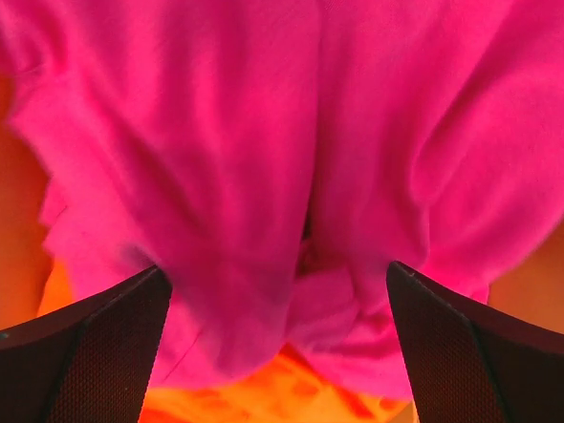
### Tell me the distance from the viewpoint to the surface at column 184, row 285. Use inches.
5.6

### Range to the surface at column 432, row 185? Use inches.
5.3

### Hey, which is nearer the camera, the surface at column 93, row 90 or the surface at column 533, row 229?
surface at column 93, row 90

